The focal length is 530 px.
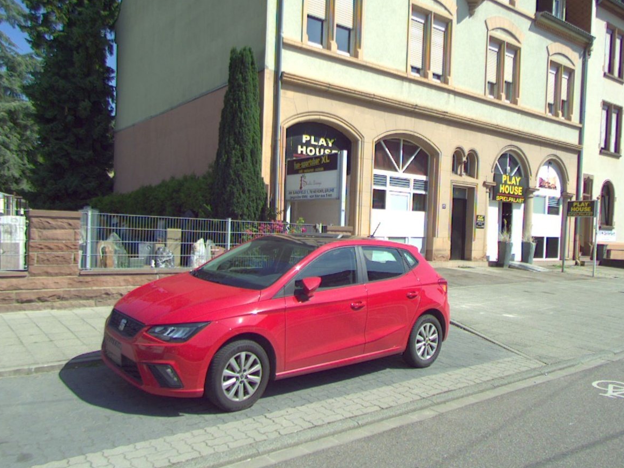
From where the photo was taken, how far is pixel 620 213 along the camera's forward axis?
2552 cm

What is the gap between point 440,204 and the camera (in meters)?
17.5

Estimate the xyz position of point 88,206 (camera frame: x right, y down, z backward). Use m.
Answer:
(-8.24, -0.98, -19.20)

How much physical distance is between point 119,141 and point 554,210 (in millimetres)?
17654

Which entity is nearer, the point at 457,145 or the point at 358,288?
the point at 358,288

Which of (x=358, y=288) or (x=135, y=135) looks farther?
(x=135, y=135)

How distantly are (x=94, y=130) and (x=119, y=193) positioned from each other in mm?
8750

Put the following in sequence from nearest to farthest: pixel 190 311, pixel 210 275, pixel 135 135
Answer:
1. pixel 190 311
2. pixel 210 275
3. pixel 135 135

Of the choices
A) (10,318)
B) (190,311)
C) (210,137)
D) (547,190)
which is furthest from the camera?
(547,190)

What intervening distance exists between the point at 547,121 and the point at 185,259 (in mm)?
19515

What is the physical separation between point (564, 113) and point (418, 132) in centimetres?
962

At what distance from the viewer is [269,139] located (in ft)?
44.5

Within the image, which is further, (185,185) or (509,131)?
(509,131)

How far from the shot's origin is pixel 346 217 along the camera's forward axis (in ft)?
49.6

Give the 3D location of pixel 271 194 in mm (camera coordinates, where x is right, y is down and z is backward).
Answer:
(-987, -923, -12825)

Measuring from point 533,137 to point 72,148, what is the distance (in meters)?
18.9

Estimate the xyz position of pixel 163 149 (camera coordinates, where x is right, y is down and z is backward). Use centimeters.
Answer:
(-486, -265, -1720)

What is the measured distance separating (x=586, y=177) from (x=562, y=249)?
3528mm

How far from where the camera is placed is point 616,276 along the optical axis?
17.9 metres

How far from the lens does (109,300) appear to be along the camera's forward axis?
433cm

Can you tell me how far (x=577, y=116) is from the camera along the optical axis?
2269 centimetres

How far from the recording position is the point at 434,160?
17282 millimetres

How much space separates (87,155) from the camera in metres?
23.0
